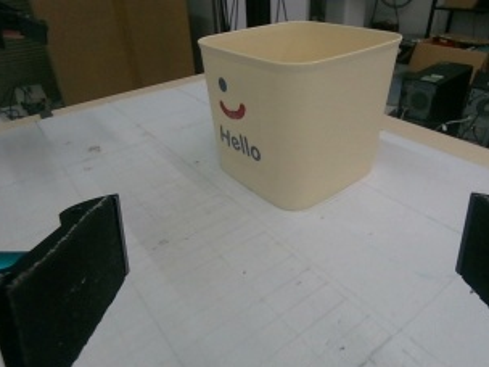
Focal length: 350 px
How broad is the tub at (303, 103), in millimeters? about 180 mm
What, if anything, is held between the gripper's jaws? Nothing, the gripper is empty
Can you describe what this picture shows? A cream-coloured bin with a smiling face and the word "Hello" stands on a white, marked tabletop, with two black gripper jaws in the foreground and a cluttered room behind.
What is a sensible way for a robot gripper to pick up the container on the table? Pinch one of its thin walls at the rim from above, then lift it slowly and keep it upright.
